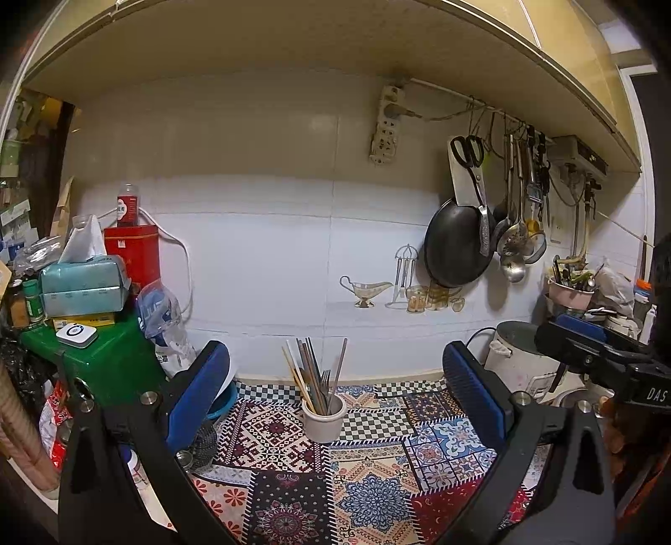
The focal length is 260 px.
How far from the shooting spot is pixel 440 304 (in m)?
0.67

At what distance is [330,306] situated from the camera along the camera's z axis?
2.049 feet

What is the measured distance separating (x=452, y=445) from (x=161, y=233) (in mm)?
859

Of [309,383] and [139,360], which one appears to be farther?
[309,383]

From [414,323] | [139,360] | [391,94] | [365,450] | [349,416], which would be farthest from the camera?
[414,323]

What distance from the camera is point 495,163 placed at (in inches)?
23.18

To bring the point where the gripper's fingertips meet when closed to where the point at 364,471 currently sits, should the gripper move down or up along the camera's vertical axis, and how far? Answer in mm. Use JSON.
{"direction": "down", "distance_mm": 368}

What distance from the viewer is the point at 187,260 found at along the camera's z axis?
54.5 cm

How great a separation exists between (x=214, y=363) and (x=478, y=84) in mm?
685

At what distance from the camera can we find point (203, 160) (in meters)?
0.50

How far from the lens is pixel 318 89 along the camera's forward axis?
1.641 ft

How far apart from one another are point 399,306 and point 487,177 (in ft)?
1.43

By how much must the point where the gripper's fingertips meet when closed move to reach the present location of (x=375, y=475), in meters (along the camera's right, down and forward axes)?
(0.079, 0.372, 0.257)

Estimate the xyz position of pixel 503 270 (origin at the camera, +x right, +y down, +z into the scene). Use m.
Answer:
(0.465, -0.001, 0.608)

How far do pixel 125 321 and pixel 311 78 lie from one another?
0.68 metres

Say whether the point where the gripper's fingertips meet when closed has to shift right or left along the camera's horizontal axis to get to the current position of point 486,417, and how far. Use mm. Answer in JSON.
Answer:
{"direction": "right", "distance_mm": 52}

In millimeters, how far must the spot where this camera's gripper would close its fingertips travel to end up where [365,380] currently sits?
618

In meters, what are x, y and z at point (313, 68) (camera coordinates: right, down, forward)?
(-0.055, -0.489, 0.484)

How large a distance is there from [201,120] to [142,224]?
0.29 m

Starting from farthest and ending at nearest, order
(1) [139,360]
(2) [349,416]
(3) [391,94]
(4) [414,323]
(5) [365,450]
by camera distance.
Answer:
(4) [414,323] → (2) [349,416] → (3) [391,94] → (5) [365,450] → (1) [139,360]

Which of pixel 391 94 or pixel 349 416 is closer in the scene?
pixel 391 94

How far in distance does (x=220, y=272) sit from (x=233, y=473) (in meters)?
0.45

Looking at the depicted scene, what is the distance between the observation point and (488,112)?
0.55 m

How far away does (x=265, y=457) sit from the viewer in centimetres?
41.3

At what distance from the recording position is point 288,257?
584 millimetres

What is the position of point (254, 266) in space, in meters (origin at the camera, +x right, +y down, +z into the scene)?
(-0.188, -0.008, 0.577)
